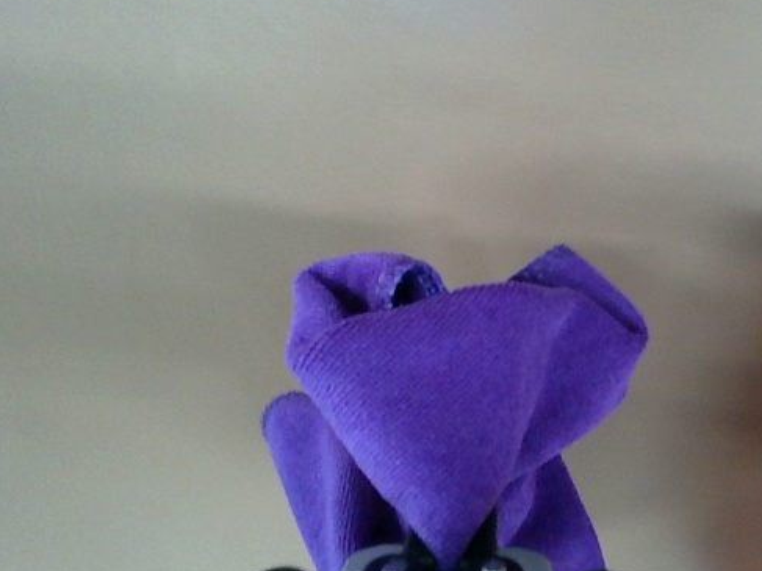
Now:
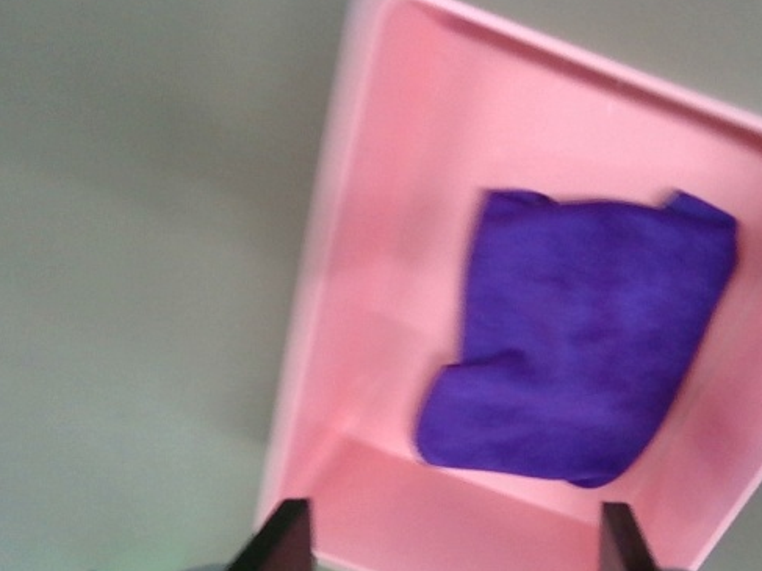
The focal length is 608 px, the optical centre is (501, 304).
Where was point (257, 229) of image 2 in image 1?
[662, 488]
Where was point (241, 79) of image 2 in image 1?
[656, 337]
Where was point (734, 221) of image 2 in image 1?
out of view
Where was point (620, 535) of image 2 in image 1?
on the gripper
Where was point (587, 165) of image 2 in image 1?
out of view
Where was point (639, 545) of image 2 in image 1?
on the gripper
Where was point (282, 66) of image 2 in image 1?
[708, 313]
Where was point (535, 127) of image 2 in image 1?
out of view
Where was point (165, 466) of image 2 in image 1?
out of view
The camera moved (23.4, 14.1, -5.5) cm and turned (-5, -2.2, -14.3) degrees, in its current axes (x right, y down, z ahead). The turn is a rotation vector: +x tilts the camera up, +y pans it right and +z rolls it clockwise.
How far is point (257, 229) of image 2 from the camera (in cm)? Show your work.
In image 1: (662, 488)
Lens distortion: small
Without the rotation = (662, 488) rotated by (5, 2.2, 14.3) degrees = (639, 469)
Shift in x = 639 - 257 = 382 px
Pixels from centre = 639 - 501 = 138 px
Depth = (focal length * move right - pixels from centre * move ahead) / shift = (608 * 23.4 - 138 * (-5.5)) / 382 = (14227.2 - (-759)) / 382 = 14986.2 / 382 = 39.2 cm
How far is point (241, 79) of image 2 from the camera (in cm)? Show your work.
In image 1: (656, 337)
Lens distortion: small
Without the rotation = (656, 337) rotated by (5, 2.2, 14.3) degrees = (674, 325)
Shift in x = 674 - 241 = 433 px
Pixels from centre = 674 - 501 = 173 px
Depth = (focal length * move right - pixels from centre * move ahead) / shift = (608 * 23.4 - 173 * (-5.5)) / 433 = (14227.2 - (-951.5)) / 433 = 15178.7 / 433 = 35.1 cm
